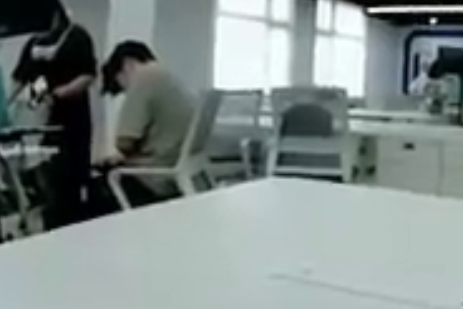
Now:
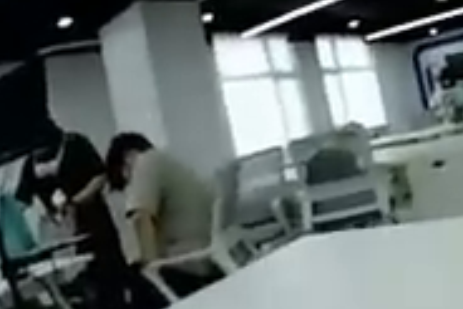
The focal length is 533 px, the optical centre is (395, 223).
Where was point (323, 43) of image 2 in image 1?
[324, 4]
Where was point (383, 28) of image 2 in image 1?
[386, 5]
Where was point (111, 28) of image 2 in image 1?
out of view
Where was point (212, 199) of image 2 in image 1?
[189, 124]
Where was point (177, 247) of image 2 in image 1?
[145, 160]
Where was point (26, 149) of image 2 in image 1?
[27, 29]
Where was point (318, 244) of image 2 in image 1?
[290, 187]
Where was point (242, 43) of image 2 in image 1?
out of view
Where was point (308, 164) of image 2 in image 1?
[283, 114]
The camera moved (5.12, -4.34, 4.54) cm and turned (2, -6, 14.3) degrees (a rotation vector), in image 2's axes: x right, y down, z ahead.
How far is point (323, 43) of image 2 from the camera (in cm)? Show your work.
In image 1: (324, 4)
Lens distortion: too large to triangulate
Estimated depth ≈ 554.4 cm
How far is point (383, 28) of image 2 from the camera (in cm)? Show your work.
In image 1: (386, 5)
Lens distortion: too large to triangulate
Estimated depth ≈ 561.5 cm
